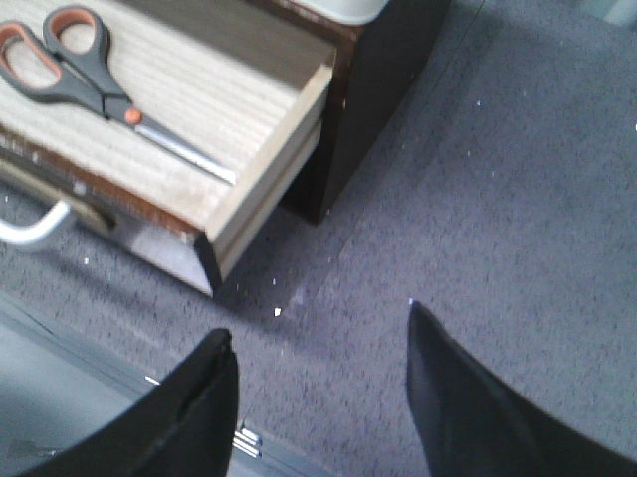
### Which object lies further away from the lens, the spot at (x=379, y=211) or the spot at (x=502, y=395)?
spot at (x=379, y=211)

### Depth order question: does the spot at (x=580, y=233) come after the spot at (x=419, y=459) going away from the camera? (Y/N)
Y

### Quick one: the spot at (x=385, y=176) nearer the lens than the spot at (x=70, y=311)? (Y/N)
N

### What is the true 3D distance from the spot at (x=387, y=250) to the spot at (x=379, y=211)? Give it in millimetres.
40

